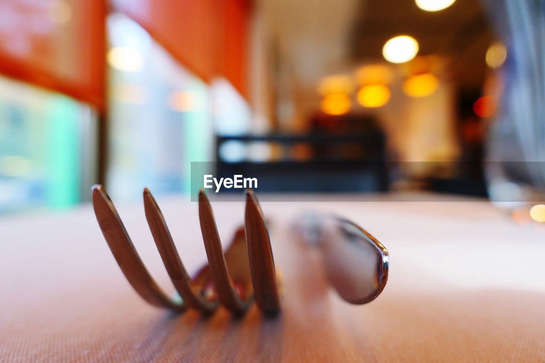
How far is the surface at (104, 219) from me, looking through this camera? approx. 4.8 centimetres
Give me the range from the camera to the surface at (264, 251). approx. 4.8 centimetres
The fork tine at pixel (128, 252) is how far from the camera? approx. 5.1 centimetres
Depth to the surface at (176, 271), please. approx. 5.3 centimetres
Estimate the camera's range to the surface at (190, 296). approx. 5.5 centimetres
